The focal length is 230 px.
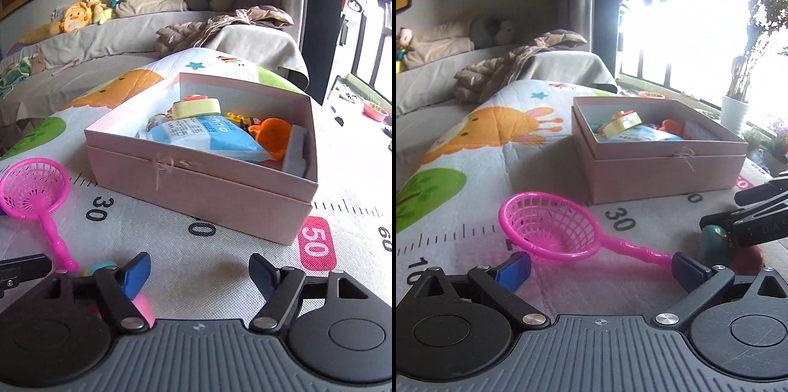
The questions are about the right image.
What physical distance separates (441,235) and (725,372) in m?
0.236

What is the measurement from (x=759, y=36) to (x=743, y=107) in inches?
28.36

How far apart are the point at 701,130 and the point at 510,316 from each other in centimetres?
34.1

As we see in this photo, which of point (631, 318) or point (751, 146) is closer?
point (631, 318)

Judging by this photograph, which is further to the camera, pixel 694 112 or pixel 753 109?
pixel 753 109

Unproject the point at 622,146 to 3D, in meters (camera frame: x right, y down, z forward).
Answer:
(0.028, -0.046, 0.204)

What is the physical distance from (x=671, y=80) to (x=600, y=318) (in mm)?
3313

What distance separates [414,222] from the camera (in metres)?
0.194

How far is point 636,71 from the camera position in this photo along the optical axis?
3331 mm

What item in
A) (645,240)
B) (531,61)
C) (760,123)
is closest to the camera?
(645,240)

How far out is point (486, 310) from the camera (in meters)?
0.061

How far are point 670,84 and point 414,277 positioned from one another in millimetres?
3317

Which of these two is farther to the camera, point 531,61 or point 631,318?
point 531,61

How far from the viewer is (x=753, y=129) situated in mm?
1598

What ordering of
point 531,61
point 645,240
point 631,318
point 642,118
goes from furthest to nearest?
1. point 531,61
2. point 642,118
3. point 645,240
4. point 631,318

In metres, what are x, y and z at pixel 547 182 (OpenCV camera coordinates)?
(-0.054, -0.016, 0.268)

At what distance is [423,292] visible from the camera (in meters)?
0.068

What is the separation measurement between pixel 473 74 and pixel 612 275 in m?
1.097

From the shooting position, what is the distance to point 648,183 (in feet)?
0.765

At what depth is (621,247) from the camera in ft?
0.550

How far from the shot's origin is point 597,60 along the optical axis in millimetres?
756

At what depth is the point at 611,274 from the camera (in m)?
0.171

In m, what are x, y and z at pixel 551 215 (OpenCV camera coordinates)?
(-0.032, 0.016, 0.174)
